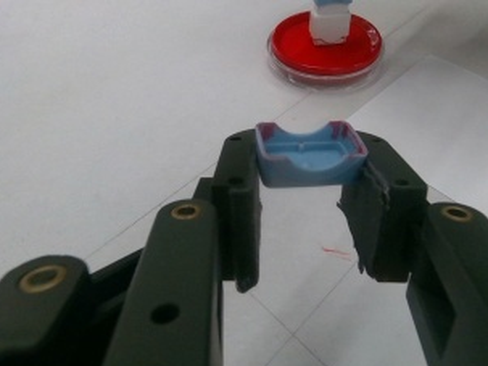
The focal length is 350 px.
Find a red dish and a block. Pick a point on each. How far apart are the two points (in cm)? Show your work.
Red dish: at (292, 50), depth ≈ 23.5 cm
Block: at (329, 20), depth ≈ 22.2 cm
Difference across the image ≈ 2.7 cm
Depth difference = 23.5 - 22.2 = 1.3 cm
Total distance = sqrt(difference across the image^2 + depth difference^2) = sqrt(2.7^2 + 1.3^2) = 3.0 cm
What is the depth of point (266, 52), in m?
0.257
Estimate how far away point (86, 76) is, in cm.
24.3
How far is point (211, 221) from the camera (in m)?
0.073
